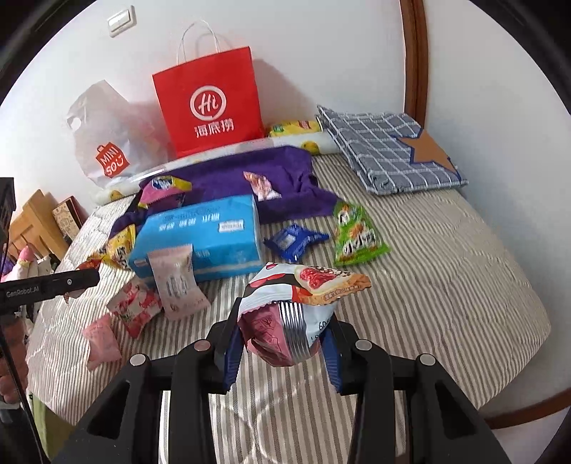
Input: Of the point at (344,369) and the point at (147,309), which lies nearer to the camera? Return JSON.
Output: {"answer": "point at (344,369)"}
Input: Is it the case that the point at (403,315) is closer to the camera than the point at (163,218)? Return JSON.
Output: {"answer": true}
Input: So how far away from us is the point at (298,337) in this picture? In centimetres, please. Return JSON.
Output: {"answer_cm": 9}
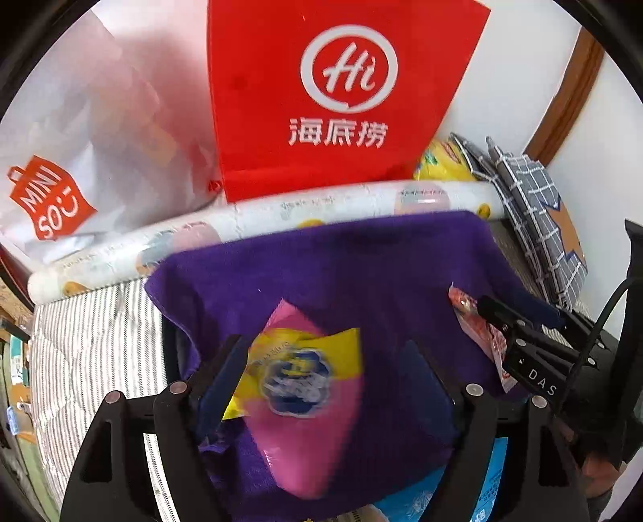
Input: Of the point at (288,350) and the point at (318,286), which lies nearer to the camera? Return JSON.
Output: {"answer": "point at (288,350)"}
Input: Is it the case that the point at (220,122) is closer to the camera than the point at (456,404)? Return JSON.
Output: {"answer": false}
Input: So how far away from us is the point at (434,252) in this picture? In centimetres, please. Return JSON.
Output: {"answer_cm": 25}
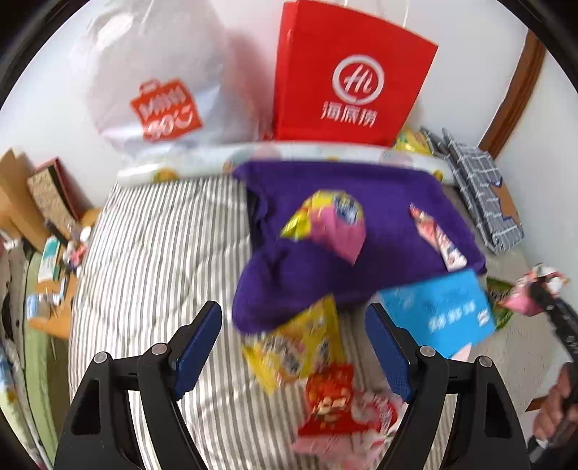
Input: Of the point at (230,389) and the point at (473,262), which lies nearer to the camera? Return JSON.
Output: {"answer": "point at (230,389)"}
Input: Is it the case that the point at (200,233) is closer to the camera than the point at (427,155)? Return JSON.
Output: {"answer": true}
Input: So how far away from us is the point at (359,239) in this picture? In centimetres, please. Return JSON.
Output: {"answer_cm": 21}
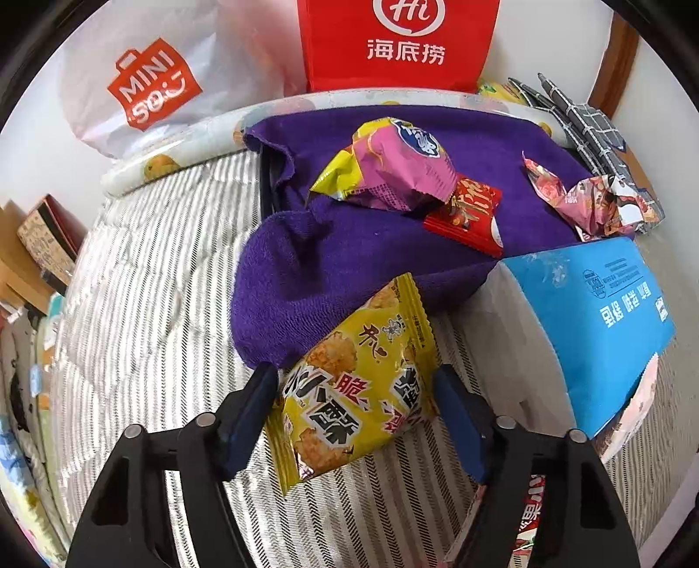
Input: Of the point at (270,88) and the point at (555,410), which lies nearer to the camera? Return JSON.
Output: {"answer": "point at (555,410)"}
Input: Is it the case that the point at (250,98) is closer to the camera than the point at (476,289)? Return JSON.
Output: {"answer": false}
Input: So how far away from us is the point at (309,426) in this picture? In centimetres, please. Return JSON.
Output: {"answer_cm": 8}
